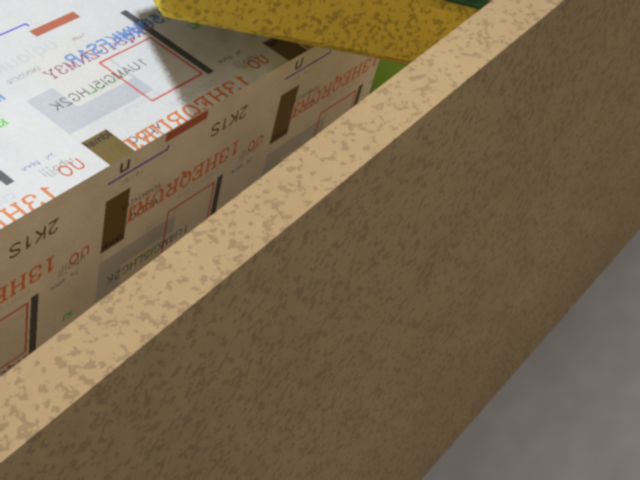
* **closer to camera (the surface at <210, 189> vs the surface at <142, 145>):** The surface at <142, 145>.
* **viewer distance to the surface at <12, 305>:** 25.1 cm.
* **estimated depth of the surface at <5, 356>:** 26.2 cm.
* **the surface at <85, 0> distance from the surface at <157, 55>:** 2.7 cm.
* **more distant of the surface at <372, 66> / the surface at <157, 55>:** The surface at <372, 66>.
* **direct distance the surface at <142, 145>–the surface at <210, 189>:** 4.4 cm.
